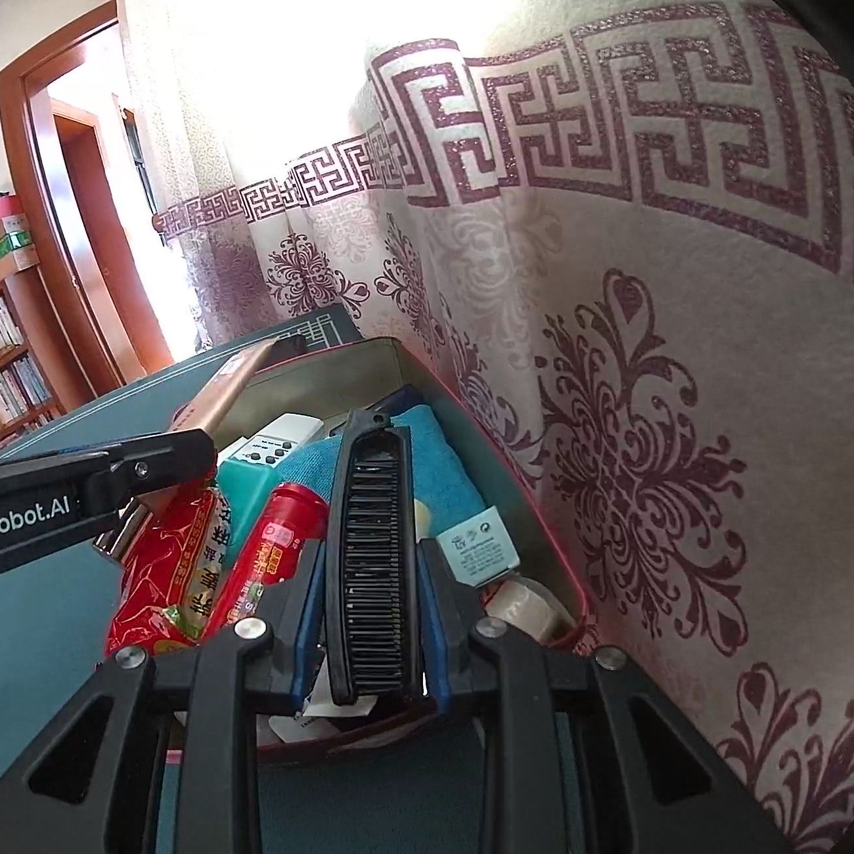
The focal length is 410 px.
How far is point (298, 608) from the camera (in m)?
0.087
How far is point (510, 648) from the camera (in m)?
0.071
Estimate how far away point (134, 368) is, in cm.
154.2
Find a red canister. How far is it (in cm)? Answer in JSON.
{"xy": [294, 514], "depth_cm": 16.0}
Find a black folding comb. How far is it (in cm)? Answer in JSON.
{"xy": [370, 544], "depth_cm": 11.7}
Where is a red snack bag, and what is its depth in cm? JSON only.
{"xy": [173, 561], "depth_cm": 13.4}
